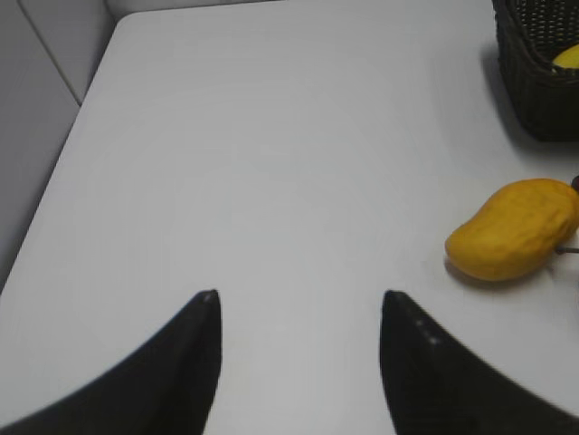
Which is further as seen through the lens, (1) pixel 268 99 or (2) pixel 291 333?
(1) pixel 268 99

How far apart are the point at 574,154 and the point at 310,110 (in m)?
0.286

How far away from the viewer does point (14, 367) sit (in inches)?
14.08

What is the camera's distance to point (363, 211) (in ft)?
1.441

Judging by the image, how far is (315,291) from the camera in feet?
1.275

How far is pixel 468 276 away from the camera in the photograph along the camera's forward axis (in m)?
0.391

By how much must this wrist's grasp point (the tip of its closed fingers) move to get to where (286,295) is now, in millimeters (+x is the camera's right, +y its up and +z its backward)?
(-6, -46, -267)

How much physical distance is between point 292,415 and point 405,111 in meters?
0.355

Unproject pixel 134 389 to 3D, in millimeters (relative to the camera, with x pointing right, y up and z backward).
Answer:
(-25, -30, -73)

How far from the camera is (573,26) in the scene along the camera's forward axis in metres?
0.535

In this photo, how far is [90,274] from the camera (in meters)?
0.407

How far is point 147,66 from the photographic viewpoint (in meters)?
0.598

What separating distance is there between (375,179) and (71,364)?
0.322 m

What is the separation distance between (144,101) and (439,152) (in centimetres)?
35.6

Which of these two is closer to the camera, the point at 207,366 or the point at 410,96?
the point at 207,366

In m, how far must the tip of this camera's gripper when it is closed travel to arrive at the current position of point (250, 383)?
0.248

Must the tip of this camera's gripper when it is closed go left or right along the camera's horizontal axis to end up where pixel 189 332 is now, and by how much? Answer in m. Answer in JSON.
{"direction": "left", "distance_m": 0.024}

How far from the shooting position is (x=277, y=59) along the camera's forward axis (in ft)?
1.963

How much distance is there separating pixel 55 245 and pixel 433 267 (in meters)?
0.353

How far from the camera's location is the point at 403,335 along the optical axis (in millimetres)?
98

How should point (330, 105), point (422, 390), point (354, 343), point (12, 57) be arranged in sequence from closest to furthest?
point (422, 390)
point (354, 343)
point (12, 57)
point (330, 105)

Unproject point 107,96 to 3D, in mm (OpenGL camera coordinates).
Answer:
(-228, 133, -561)

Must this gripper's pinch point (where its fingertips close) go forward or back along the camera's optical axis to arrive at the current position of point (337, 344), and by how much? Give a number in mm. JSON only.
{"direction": "forward", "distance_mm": 239}

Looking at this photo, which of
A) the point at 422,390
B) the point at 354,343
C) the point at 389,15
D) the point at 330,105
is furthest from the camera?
the point at 389,15

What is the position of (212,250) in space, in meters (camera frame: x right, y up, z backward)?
(-0.073, -0.045, -0.418)

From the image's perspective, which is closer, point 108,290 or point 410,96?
point 108,290

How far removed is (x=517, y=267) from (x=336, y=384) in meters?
0.168
